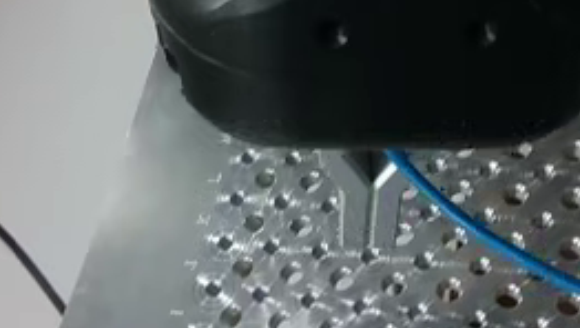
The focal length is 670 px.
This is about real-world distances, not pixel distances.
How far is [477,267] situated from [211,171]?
0.118 m

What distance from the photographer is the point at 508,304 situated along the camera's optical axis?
0.228 metres

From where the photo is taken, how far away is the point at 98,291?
0.907 feet

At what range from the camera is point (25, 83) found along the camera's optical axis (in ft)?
1.196

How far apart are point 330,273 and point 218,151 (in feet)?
0.254

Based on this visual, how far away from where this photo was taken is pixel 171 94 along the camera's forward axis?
31.7 cm

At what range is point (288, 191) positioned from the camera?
0.899ft

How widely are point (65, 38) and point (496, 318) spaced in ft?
0.883

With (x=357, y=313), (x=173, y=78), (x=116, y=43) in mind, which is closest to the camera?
(x=357, y=313)

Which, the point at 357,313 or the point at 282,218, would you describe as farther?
the point at 282,218

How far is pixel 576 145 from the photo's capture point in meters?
0.249

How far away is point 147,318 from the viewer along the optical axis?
26.4 cm

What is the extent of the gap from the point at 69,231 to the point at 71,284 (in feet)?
0.087

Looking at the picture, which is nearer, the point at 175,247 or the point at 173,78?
the point at 175,247

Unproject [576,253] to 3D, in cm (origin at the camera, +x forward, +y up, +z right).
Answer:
(23.0, -3.1, 10.0)

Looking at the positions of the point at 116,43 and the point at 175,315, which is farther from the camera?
the point at 116,43

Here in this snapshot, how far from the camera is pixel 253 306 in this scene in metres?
0.255

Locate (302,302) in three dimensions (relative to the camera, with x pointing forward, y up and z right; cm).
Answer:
(25.1, -5.2, 0.5)

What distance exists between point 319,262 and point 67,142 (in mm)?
150

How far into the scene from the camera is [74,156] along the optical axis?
32.7cm

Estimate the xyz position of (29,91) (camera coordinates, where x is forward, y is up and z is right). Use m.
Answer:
(0.360, 0.037, -0.136)

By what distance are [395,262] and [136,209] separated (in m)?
0.115

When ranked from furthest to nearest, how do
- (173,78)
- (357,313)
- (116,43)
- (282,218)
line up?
1. (116,43)
2. (173,78)
3. (282,218)
4. (357,313)
